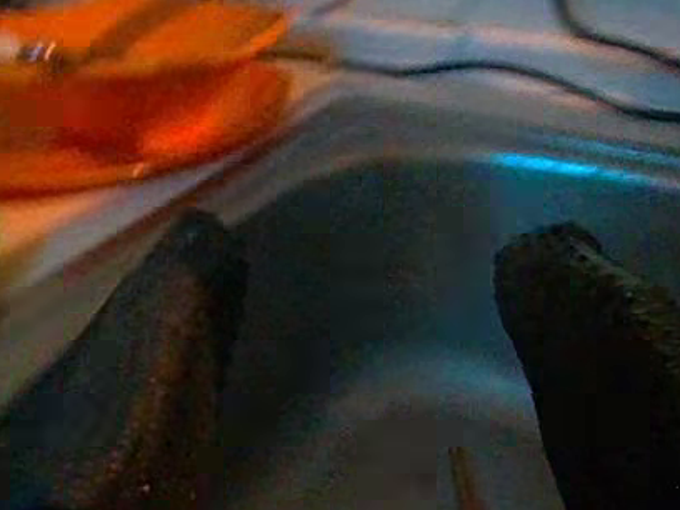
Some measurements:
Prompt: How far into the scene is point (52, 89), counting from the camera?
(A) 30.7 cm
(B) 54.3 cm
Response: (A)

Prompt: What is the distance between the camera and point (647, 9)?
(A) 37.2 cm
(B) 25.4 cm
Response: (A)

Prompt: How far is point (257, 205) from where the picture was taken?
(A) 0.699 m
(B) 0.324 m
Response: (B)

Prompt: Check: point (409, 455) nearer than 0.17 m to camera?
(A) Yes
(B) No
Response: (B)

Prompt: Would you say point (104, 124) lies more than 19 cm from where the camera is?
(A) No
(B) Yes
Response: (B)

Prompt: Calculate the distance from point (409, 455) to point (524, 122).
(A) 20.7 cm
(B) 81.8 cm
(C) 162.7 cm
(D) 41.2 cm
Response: (A)

